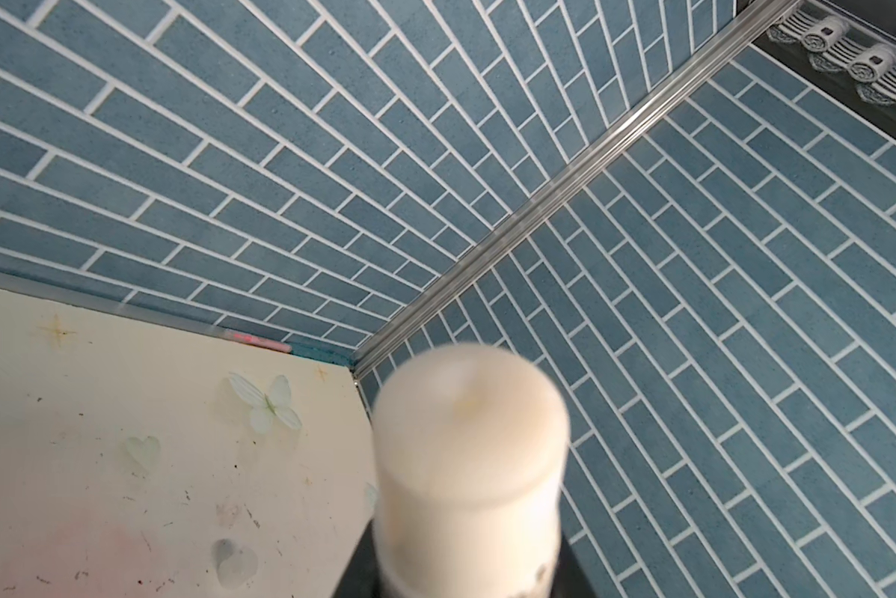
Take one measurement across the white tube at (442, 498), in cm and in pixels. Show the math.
Actual span ≈ 2.0 cm
Opposite edges: (378, 498), (557, 498)
Span in pixels = 557 − 378 = 179 px
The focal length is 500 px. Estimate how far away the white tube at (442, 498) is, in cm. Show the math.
Depth = focal length × actual span ÷ span in pixels = 500 × 2.0 ÷ 179 = 5.6 cm
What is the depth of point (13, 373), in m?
0.43
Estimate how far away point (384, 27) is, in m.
0.51
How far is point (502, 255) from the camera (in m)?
0.87
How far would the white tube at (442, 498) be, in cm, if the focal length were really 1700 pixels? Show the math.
Depth = focal length × actual span ÷ span in pixels = 1700 × 2.0 ÷ 179 = 19.0 cm
